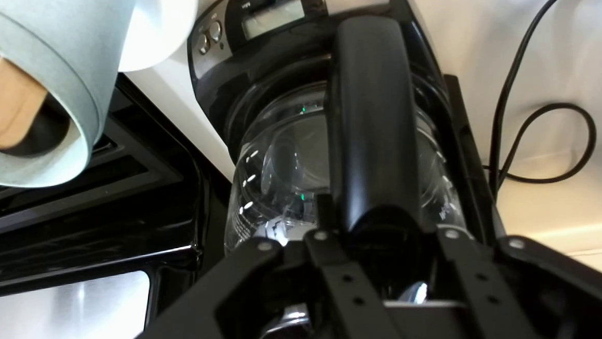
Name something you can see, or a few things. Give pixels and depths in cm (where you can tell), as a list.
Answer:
- clear glass carafe (284, 160)
- black handle (377, 114): 13.7 cm

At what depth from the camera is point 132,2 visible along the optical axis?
0.20m

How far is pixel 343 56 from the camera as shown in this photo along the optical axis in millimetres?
150

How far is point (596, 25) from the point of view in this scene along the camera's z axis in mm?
259

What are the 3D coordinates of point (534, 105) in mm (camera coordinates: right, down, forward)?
(194, -53, 318)

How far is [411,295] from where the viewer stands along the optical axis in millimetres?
139

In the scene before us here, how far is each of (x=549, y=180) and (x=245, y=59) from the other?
310 millimetres

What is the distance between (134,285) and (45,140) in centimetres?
17.7

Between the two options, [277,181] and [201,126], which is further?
[201,126]

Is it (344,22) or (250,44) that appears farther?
(250,44)

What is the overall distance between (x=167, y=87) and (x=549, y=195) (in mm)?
366

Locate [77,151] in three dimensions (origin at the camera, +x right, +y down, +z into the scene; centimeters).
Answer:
(-10.0, -0.8, 16.7)

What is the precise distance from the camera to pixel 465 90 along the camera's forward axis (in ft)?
1.02

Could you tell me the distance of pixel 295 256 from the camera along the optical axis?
123mm

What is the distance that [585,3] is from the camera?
0.25 m

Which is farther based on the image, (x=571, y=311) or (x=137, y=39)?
(x=137, y=39)

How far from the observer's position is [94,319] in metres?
0.33

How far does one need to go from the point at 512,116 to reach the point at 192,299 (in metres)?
0.32
